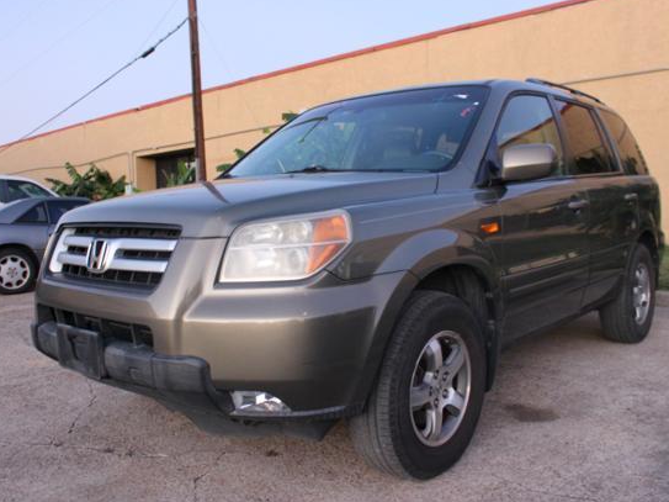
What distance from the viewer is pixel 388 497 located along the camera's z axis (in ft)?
8.35

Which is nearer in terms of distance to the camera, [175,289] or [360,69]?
[175,289]

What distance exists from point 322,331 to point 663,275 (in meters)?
6.55

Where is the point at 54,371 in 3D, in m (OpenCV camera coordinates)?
(-1.99, 0.86, 4.42)

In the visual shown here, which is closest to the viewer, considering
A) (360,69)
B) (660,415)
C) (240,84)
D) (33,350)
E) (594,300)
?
(660,415)

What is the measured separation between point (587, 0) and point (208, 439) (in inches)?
434

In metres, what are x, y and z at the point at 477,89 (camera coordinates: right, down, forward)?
(0.79, -0.89, 3.49)

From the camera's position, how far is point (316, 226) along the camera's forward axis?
2.32 metres

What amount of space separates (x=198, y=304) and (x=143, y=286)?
30 cm

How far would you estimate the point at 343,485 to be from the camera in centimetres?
266

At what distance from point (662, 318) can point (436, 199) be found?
4.18 meters

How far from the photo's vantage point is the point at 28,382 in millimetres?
4188

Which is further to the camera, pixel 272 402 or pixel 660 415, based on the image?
pixel 660 415

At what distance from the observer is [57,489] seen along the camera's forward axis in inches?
105

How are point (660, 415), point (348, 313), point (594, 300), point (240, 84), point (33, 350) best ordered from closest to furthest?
point (348, 313)
point (660, 415)
point (594, 300)
point (33, 350)
point (240, 84)

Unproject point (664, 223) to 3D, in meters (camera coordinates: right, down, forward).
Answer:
(5.67, -0.47, 10.84)

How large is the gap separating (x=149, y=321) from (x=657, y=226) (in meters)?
4.44

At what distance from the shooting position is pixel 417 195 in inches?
108

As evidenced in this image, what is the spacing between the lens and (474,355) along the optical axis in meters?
2.86

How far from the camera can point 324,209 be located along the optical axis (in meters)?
2.41

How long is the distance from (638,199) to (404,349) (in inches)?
125

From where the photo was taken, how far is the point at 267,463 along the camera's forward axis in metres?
2.89

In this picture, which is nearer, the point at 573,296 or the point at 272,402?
the point at 272,402
